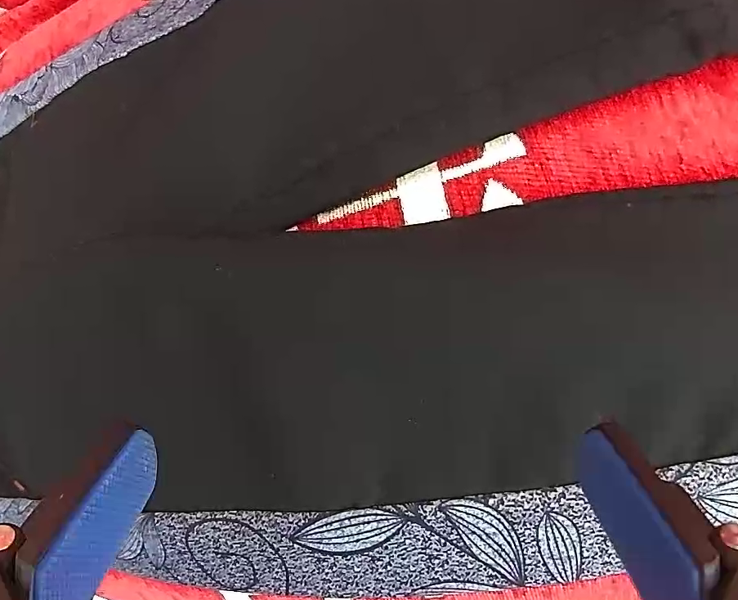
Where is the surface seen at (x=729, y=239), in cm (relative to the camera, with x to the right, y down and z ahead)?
(13.6, -2.1, 15.3)

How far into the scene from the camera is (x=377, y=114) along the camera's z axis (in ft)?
0.612

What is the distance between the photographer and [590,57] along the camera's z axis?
171mm

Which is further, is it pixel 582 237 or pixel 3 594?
pixel 582 237

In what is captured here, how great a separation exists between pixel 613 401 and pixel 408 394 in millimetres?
72

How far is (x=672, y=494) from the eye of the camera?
0.080 m

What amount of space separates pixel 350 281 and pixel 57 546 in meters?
0.127

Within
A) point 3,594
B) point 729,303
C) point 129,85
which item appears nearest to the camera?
point 3,594

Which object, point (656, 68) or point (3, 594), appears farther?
point (656, 68)

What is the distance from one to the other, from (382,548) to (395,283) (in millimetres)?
104

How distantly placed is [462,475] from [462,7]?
0.187 meters

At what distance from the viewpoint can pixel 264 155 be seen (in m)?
0.195

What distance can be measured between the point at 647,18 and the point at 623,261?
11.2 centimetres

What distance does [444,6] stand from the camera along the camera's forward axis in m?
0.186

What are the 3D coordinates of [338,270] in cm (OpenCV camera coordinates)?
(-1.1, -1.0, 17.7)

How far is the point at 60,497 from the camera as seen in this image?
0.268ft

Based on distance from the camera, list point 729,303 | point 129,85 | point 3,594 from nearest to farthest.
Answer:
point 3,594
point 729,303
point 129,85

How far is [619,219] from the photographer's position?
0.160m

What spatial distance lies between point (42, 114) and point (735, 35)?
374mm

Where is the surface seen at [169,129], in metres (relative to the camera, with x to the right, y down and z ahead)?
(-0.093, -0.079, 0.212)

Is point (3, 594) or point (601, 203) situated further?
point (601, 203)

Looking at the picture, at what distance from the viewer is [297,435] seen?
7.11 inches

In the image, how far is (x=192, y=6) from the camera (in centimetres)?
22.3
